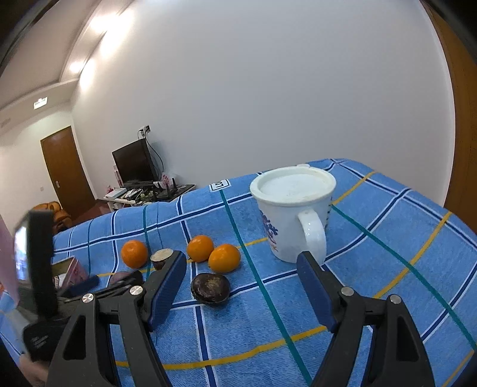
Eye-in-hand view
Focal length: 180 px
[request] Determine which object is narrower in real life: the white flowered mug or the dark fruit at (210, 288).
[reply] The dark fruit.
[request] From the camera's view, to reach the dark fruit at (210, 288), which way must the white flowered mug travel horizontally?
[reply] Left.
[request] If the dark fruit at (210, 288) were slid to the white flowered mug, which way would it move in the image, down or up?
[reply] Up.
